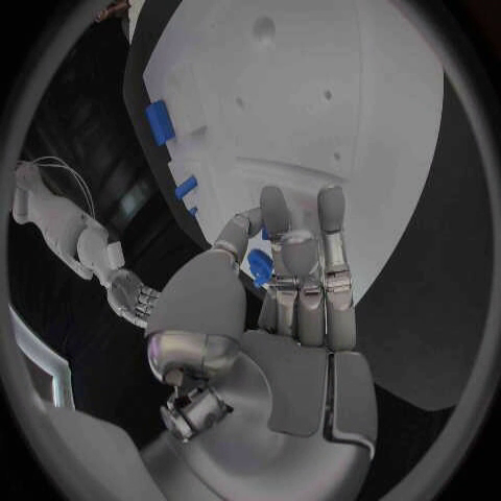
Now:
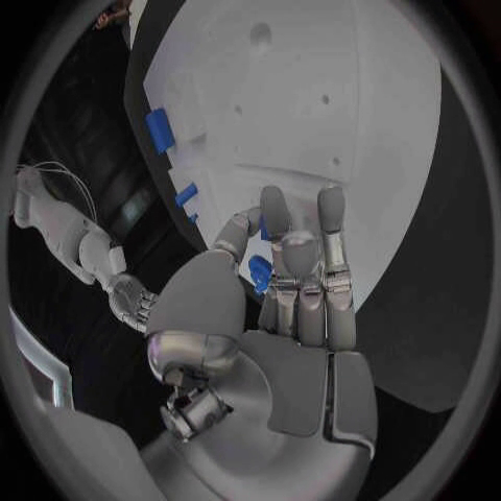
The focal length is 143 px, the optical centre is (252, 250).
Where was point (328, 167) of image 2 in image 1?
[329, 162]
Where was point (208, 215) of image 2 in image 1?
[208, 209]
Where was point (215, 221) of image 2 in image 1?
[215, 215]
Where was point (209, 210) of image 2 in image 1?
[208, 203]
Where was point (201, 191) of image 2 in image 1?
[202, 184]
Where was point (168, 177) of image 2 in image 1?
[168, 170]
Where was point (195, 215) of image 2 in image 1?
[195, 208]
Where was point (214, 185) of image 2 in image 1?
[214, 178]
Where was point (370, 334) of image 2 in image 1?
[367, 330]
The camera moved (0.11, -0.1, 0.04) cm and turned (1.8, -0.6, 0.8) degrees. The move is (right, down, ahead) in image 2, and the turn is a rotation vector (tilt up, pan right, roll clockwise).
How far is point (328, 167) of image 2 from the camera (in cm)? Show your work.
In image 1: (329, 162)
Lens distortion: too large to triangulate
Depth by eye ≈ 7.9 cm
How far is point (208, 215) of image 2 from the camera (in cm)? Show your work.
In image 1: (208, 209)
Lens distortion: too large to triangulate
Depth by eye ≈ 25.7 cm
